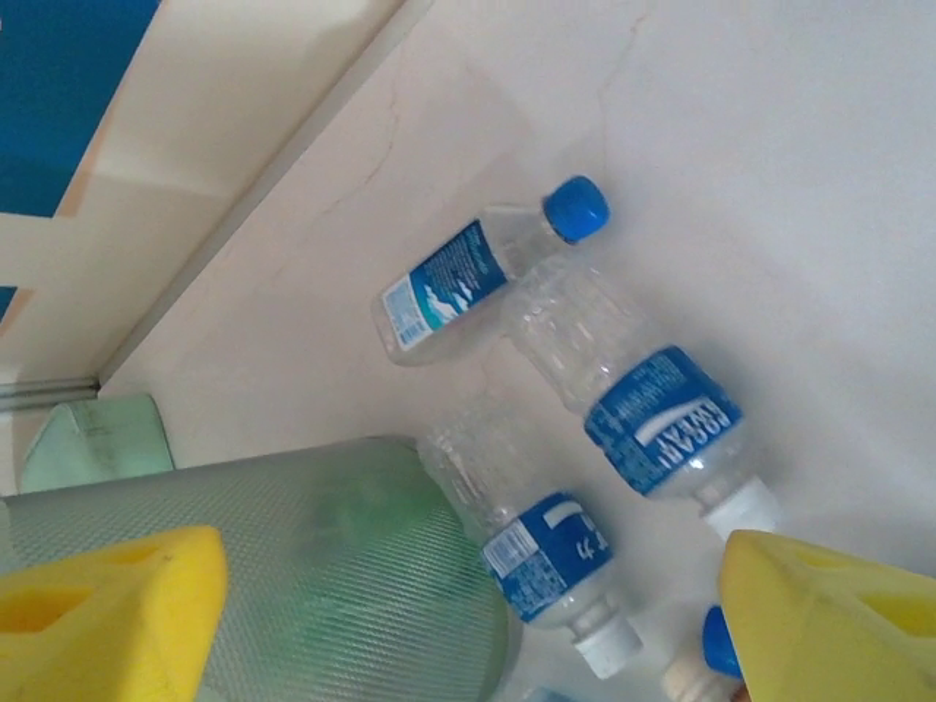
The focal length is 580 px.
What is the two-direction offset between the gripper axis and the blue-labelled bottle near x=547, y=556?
right by 4.0 cm; down by 15.5 cm
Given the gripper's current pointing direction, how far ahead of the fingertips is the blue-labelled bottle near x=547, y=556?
14.8 cm
